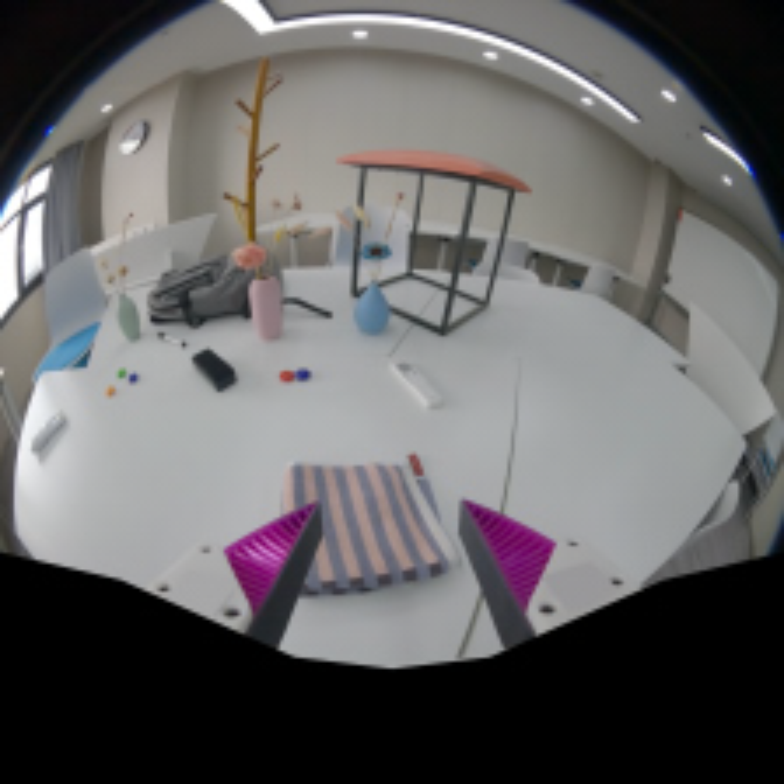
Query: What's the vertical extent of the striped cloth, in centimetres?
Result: 3.1 centimeters
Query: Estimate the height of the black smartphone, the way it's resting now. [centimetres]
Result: 3.3 centimeters
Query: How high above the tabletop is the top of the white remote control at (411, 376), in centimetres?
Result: 1.6 centimeters
